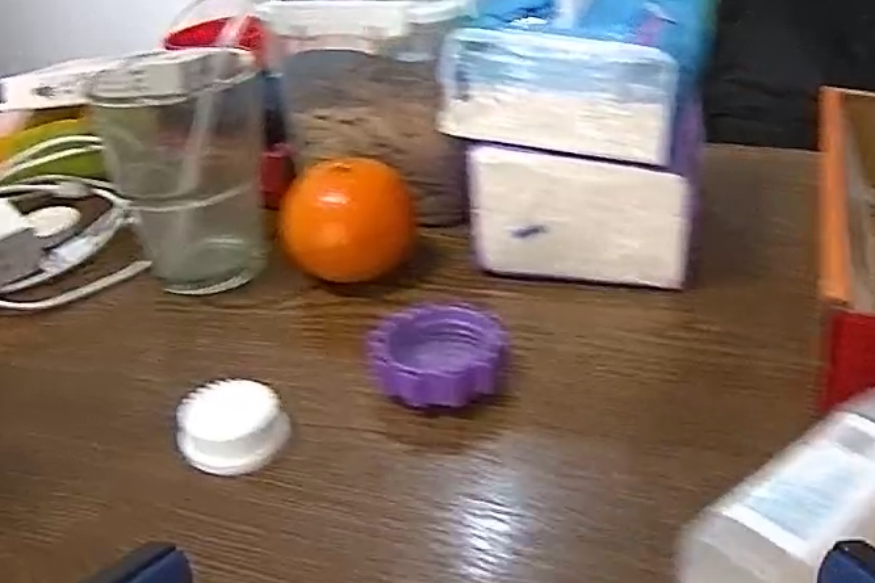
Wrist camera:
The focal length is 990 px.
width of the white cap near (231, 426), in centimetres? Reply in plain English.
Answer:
4.4 centimetres, roughly.
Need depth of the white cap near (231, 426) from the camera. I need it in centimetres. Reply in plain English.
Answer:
About 36.5 centimetres.
